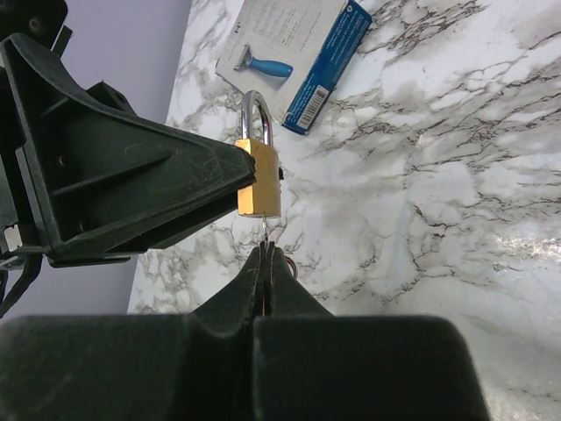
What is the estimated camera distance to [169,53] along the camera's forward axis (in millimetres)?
676

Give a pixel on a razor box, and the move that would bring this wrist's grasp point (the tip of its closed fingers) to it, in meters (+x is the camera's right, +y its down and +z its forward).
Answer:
(298, 61), offset (0.020, -0.151, 0.151)

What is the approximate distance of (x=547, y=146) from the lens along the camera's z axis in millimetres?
176

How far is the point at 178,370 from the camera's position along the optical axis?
0.120 ft

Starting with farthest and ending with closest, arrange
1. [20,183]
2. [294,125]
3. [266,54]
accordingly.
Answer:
[266,54] → [294,125] → [20,183]

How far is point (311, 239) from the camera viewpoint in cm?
29.5

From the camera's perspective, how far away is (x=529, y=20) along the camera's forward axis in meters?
0.195

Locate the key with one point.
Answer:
(266, 234)

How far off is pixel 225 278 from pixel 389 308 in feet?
0.682

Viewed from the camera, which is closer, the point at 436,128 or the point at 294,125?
the point at 436,128

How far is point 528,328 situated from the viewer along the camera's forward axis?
16.8cm

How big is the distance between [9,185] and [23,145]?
2.0cm

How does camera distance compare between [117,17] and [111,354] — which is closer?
[111,354]

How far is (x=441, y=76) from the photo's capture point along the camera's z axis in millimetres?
230

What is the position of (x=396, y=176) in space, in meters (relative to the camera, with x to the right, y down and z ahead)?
(0.080, -0.025, 0.242)

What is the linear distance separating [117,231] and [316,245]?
180 mm

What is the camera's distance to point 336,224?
27.7 cm

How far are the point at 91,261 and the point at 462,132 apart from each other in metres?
0.219

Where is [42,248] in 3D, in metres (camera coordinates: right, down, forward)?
(-0.094, 0.014, 0.133)
